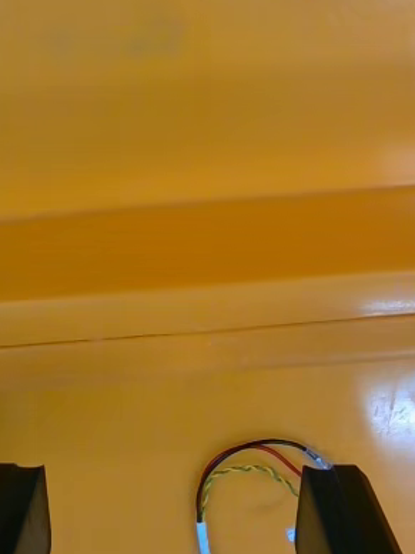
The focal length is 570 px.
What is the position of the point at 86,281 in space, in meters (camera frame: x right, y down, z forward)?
(-0.038, 0.001, 0.174)

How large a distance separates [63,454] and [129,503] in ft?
0.14

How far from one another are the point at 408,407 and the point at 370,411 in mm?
18

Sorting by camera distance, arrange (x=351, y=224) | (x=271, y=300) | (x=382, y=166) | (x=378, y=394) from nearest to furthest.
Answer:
(x=271, y=300), (x=351, y=224), (x=382, y=166), (x=378, y=394)

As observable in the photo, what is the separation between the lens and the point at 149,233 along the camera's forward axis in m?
0.20

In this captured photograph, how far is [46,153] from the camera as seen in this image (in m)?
0.21

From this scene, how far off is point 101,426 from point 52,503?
0.05m

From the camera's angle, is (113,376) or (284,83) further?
(284,83)

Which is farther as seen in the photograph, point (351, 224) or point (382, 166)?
point (382, 166)

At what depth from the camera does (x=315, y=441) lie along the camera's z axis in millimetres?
278

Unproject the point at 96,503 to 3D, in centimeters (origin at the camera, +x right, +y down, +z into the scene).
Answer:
(-5.5, 11.0, 28.7)

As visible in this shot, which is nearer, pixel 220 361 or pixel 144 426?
pixel 220 361

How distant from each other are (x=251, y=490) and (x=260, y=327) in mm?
144

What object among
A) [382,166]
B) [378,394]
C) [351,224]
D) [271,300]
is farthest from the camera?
[378,394]

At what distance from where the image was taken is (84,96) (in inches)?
7.90

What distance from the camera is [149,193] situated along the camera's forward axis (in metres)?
0.22

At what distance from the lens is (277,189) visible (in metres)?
0.22

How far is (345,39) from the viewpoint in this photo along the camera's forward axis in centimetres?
19.7

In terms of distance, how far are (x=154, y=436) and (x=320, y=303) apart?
0.435 feet

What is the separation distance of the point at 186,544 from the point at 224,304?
18.3 cm

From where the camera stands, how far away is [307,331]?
176 mm

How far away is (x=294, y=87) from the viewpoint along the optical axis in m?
0.20

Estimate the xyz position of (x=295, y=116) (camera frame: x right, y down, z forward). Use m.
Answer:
(0.033, -0.060, 0.208)
